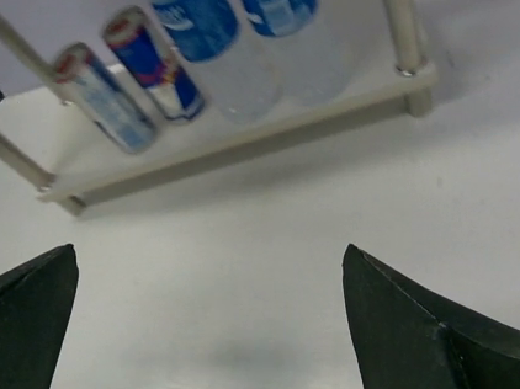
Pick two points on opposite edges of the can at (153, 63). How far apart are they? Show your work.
Physical size ≈ 13.9 cm
Endpoints: (115, 15), (195, 116)
Size in the image = √((195 - 115)² + (116 - 15)²) = 129 px
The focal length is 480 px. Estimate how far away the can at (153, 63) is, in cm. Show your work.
Depth = focal length × physical size / size in the image = 480 × 13.9 / 129 = 51.7 cm
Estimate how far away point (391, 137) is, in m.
0.514
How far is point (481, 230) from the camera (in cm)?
42.2
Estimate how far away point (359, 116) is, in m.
0.548
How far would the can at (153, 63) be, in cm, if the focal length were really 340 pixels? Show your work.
Depth = focal length × physical size / size in the image = 340 × 13.9 / 129 = 36.6 cm
